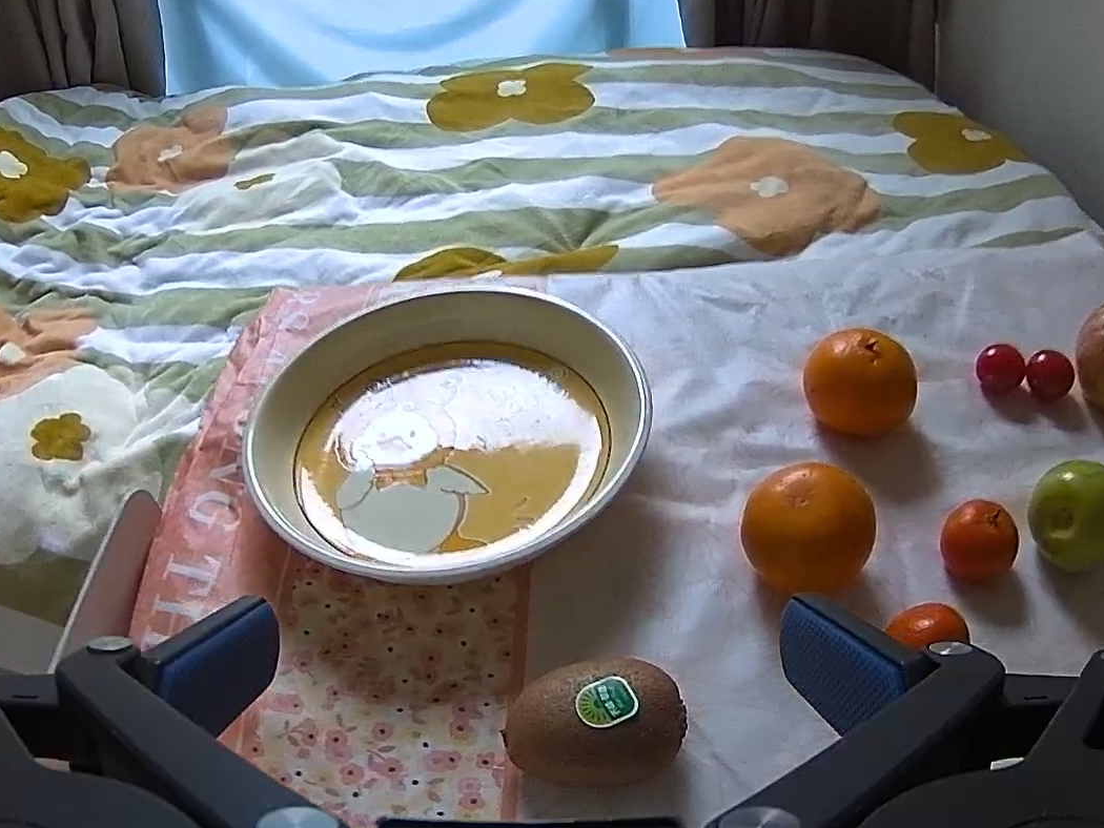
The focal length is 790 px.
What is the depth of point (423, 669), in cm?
31.0
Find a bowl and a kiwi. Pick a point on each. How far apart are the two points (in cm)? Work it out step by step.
Bowl: pixel (442, 436), depth ~ 39.8 cm
Kiwi: pixel (576, 730), depth ~ 25.3 cm
Difference in the image plane ~ 11.5 cm
Depth difference = 39.8 - 25.3 = 14.5 cm
Straight-line distance = sqrt(difference in the image plane**2 + depth difference**2) = sqrt(11.5**2 + 14.5**2) = 18.5 cm
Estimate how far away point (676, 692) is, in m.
0.268
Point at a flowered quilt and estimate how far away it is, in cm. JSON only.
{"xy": [33, 284], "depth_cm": 92.2}
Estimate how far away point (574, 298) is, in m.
0.482
